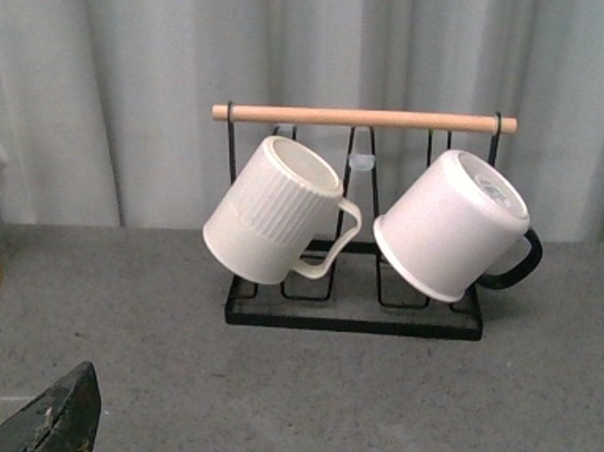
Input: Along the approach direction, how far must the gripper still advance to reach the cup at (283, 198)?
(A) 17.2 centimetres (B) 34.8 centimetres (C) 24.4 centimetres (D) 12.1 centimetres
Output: B
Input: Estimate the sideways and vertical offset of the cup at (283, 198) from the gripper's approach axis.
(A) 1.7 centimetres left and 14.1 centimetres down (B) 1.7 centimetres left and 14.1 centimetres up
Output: A
